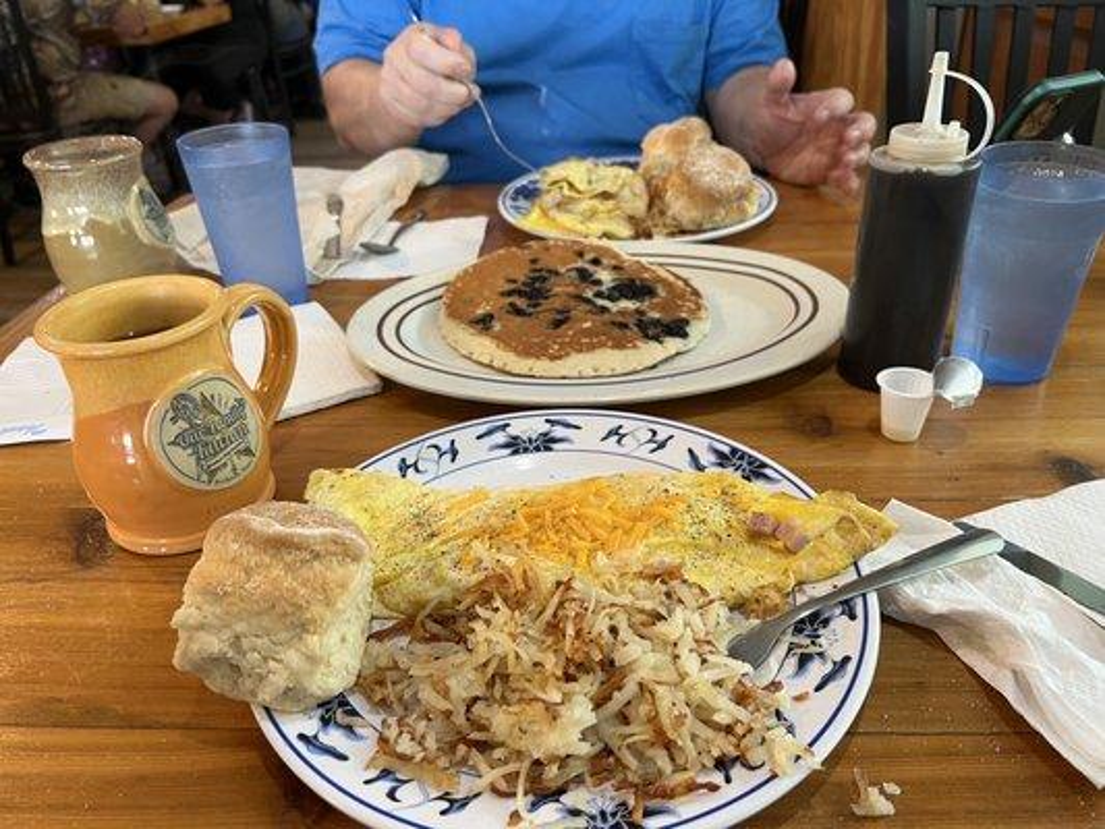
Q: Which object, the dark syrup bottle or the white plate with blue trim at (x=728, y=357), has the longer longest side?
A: the white plate with blue trim
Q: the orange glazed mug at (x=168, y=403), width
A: approximately 12.3cm
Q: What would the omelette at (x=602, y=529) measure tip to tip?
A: approximately 25.4cm
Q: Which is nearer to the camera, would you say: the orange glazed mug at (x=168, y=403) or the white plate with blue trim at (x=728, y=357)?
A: the orange glazed mug
